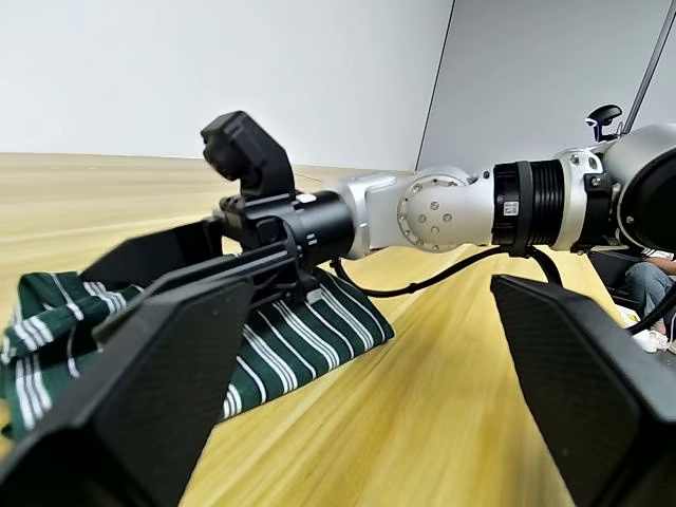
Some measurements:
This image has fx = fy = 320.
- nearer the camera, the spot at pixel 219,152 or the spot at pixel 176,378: the spot at pixel 176,378
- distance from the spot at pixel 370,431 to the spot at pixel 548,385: 144 mm
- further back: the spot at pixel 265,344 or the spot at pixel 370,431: the spot at pixel 265,344
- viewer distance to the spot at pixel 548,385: 69 mm
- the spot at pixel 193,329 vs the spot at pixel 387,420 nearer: the spot at pixel 193,329
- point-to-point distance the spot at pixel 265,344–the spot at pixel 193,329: 176 mm
